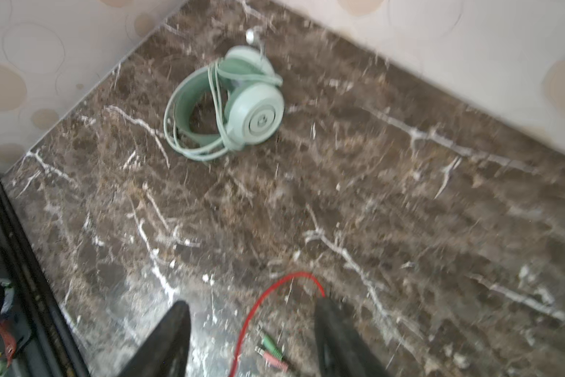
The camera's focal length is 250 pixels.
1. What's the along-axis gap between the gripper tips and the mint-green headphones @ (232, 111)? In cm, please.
31.8cm.
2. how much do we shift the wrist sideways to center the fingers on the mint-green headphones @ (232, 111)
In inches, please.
Left 1.1in.
